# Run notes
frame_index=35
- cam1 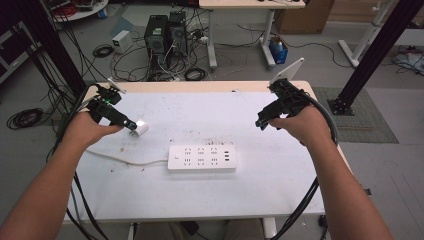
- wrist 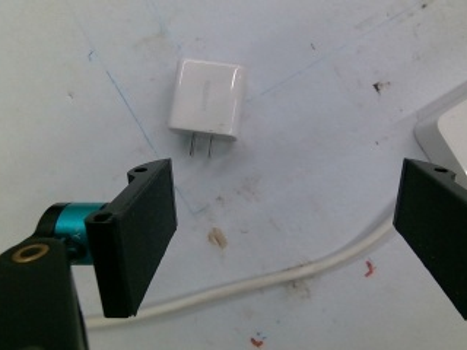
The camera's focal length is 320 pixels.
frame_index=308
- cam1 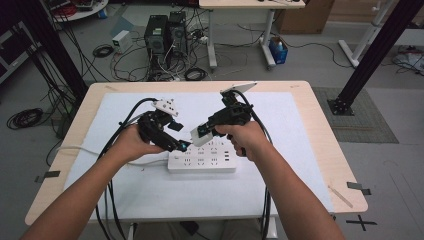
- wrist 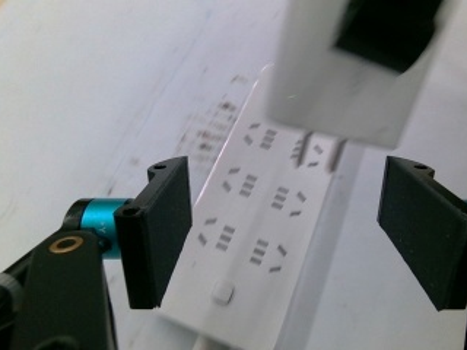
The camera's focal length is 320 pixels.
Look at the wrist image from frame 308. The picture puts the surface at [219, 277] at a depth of 8 inches.
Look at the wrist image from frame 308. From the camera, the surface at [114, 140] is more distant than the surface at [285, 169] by 2 inches.
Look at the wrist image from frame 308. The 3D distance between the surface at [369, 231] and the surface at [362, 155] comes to 3 inches.
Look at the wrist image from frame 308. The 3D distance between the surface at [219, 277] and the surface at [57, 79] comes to 10 inches.
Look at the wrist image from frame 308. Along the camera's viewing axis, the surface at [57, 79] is 12 inches out.
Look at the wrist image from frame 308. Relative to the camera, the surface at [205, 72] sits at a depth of 12 inches.
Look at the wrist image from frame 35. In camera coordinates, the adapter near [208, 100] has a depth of 8 inches.
